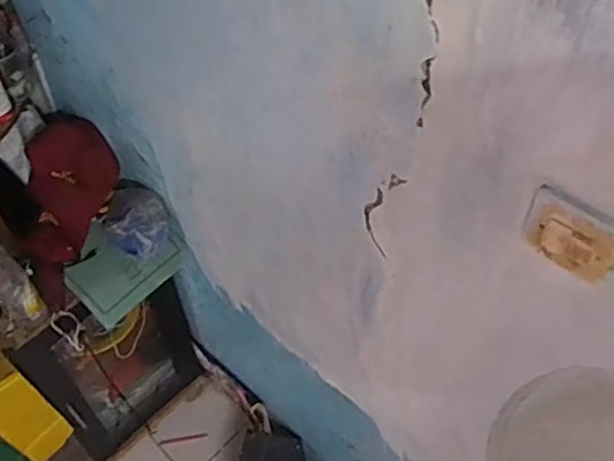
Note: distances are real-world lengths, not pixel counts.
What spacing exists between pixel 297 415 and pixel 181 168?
2.445 feet

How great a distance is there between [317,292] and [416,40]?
567 mm

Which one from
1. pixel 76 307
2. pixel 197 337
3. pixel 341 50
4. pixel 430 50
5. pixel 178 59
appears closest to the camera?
pixel 430 50

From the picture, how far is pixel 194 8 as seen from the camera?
2.582 ft

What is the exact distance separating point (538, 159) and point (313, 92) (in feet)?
0.88

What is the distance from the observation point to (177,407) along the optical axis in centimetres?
190.8

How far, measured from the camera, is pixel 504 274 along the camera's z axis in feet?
2.35

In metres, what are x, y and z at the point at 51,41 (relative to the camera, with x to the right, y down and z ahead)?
(-0.481, -0.356, 1.204)

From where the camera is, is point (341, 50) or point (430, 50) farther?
point (341, 50)

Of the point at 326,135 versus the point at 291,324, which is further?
the point at 291,324

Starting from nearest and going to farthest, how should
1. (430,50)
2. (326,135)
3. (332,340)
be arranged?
(430,50)
(326,135)
(332,340)

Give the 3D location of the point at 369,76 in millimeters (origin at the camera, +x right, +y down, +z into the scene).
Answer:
(61, -152, 654)

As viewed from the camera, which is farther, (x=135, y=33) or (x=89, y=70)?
(x=89, y=70)

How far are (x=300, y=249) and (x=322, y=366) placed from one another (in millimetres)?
342

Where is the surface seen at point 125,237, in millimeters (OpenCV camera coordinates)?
(-357, 13, 1293)

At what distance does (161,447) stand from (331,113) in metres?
1.42

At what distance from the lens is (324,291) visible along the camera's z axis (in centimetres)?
105.9

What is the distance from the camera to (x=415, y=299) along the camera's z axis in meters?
0.87

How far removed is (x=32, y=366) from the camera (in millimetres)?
1335

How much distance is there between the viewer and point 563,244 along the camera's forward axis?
1.982 feet

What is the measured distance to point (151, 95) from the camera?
3.453ft

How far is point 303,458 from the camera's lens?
1765 mm

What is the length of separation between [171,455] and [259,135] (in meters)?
1.31
